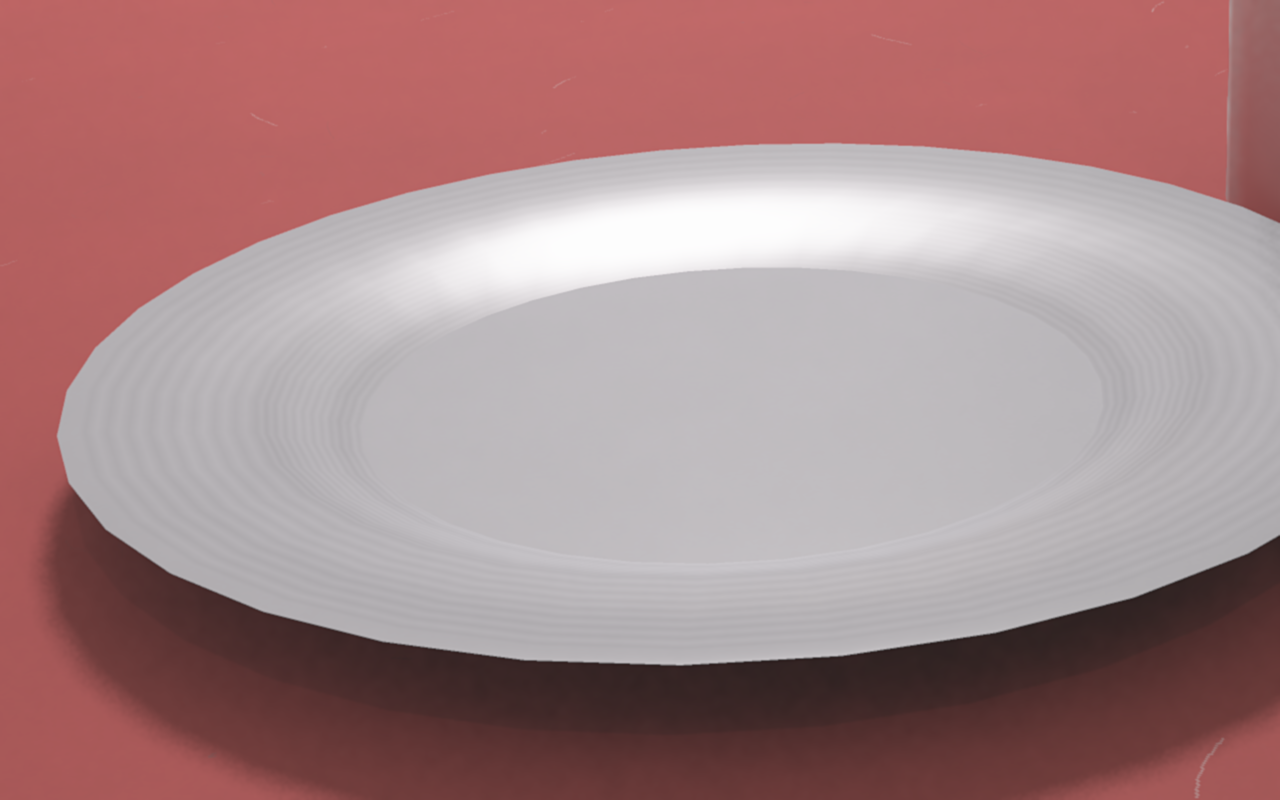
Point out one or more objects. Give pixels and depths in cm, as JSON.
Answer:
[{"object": "plate", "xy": [704, 405], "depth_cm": 31.1}]

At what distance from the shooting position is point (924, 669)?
0.799 feet

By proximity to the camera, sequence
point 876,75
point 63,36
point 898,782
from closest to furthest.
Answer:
point 898,782
point 876,75
point 63,36

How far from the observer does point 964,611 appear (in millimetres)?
228

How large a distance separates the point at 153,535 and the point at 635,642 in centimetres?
7.0

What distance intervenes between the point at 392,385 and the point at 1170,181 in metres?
0.17

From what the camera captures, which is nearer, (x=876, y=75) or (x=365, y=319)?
(x=365, y=319)

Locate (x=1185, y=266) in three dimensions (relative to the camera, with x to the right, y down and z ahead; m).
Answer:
(0.089, -0.022, 0.331)

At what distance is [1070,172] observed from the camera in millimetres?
373

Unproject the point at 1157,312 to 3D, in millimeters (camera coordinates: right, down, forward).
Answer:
(82, -14, 320)

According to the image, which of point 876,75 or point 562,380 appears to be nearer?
point 562,380

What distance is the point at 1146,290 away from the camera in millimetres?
328

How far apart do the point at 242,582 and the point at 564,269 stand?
0.13m

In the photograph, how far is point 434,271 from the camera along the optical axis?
360mm

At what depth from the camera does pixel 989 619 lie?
0.737ft

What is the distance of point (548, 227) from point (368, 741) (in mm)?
157

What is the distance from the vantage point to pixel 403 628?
0.760 ft

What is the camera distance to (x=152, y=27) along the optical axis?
0.61m
